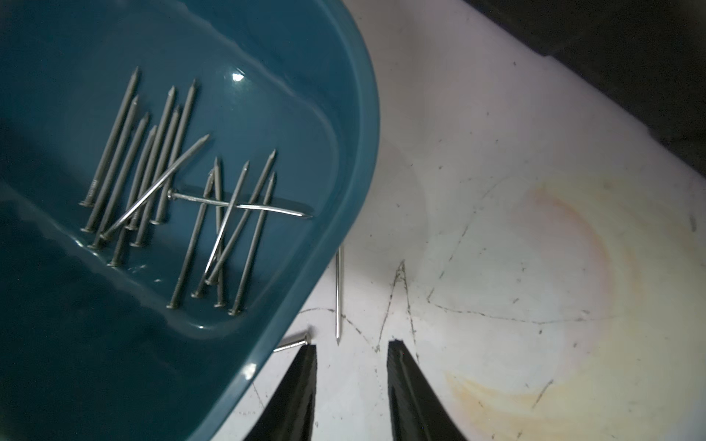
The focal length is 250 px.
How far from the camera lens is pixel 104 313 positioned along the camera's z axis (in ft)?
0.392

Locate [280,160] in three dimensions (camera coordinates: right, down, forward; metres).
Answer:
(-0.036, -0.027, 0.131)

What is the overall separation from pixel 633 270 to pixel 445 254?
100 mm

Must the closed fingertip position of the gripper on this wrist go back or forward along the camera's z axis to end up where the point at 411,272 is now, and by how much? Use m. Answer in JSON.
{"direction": "forward", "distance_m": 0.040}

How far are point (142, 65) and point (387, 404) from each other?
218 mm

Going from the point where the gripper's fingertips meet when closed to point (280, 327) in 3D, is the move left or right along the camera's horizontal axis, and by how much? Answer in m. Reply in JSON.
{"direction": "left", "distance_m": 0.021}

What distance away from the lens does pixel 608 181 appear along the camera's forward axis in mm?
130

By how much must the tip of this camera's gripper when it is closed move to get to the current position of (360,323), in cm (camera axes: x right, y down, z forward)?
(0.6, 0.6, 4.2)

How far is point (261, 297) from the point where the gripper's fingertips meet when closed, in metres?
0.060

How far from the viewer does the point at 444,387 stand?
5.43 inches

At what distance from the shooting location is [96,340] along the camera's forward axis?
0.357 ft

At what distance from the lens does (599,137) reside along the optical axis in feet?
0.424

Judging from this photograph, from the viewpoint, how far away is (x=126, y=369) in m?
0.105

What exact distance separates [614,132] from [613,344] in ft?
0.349

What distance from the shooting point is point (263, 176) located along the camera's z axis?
130mm

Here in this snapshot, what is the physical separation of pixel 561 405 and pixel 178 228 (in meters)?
0.229

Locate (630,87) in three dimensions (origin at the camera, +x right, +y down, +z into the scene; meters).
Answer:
(0.128, -0.054, 0.113)

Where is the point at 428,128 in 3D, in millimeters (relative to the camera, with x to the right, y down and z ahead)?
(42, -43, 132)

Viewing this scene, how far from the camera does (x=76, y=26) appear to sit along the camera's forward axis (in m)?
0.130

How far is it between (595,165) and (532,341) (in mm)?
94

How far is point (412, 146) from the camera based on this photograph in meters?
0.132

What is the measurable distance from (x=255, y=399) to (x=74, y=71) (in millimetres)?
194
